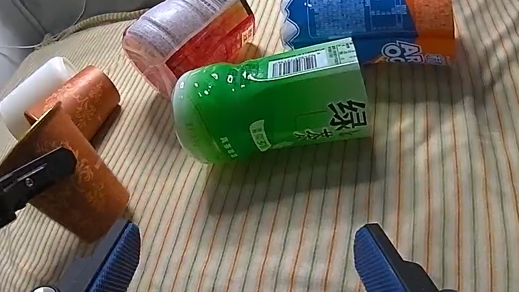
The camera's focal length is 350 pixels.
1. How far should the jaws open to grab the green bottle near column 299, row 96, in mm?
Something like 55 mm.
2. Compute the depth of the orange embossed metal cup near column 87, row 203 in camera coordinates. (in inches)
Its depth is about 8.5 in.
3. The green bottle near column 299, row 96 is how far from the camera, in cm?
Around 19.2 cm.
